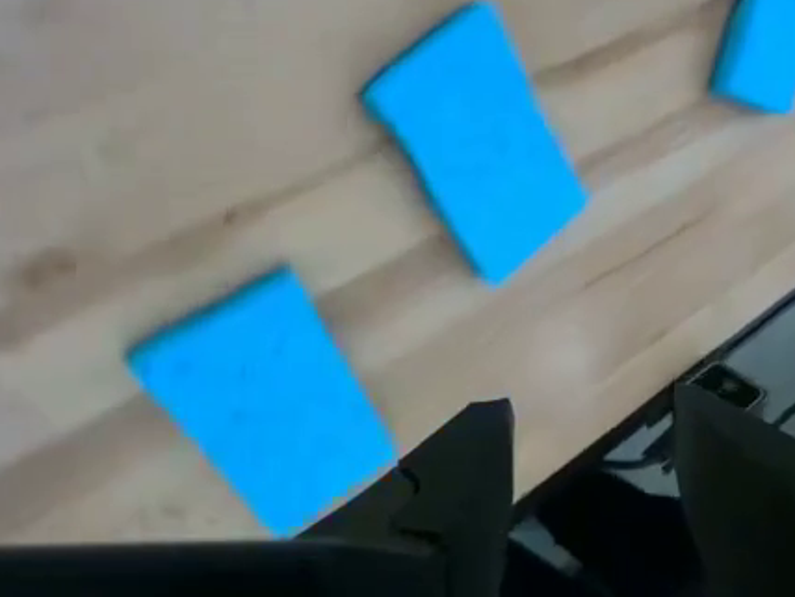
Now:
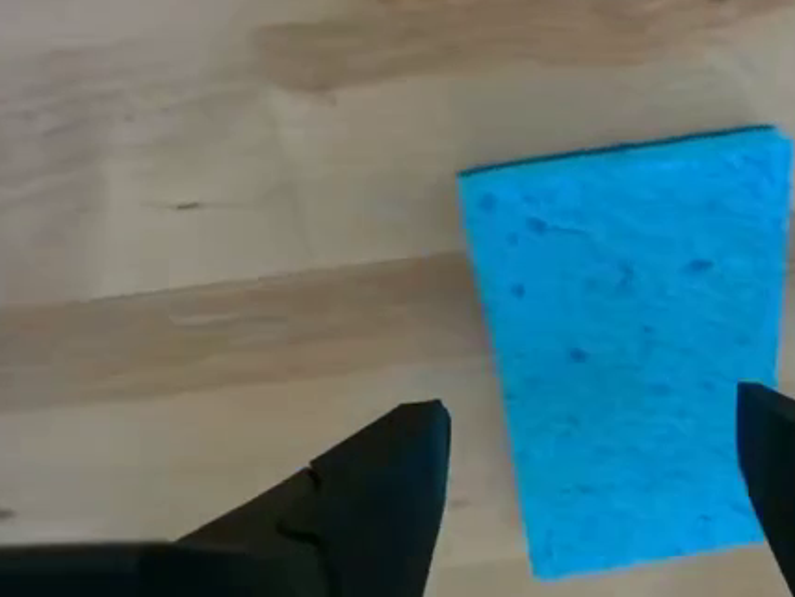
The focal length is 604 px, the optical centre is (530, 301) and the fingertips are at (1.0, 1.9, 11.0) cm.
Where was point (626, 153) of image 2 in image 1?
[216, 309]
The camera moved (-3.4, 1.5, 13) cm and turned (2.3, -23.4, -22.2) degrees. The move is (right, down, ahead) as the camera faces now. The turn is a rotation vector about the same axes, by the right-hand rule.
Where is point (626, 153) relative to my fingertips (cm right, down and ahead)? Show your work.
In image 1: (216, 309)
Lens distortion: small
Corrected for the turn = (216, 309) rotated by (-2.3, 23.4, 22.2) degrees = (495, 269)
Shift in x = 495 - 626 = -131 px
Pixels from centre = 495 - 530 = -35 px
Depth = (focal length * move right - pixels from centre * move ahead) / shift = (604 * (-3.4) - (-35) * 13) / (-131) = (-2053.6 - (-455)) / (-131) = -1598.6 / (-131) = 12.2 cm
Right of the camera = (x - centre x) * depth / focal length = (626 - 530) * 12.2 / 604 = 1.9 cm
Down from the camera = (y - centre y) * depth / focal length = (153 - 301) * 12.2 / 604 = -3.0 cm
From the fingertips = (right, down, depth) - fingertips = (1.9, -3.0, 12.2) - (1.0, 1.9, 11.0) = (0.9, -4.9, 1.2) cm
Between the fingers? no
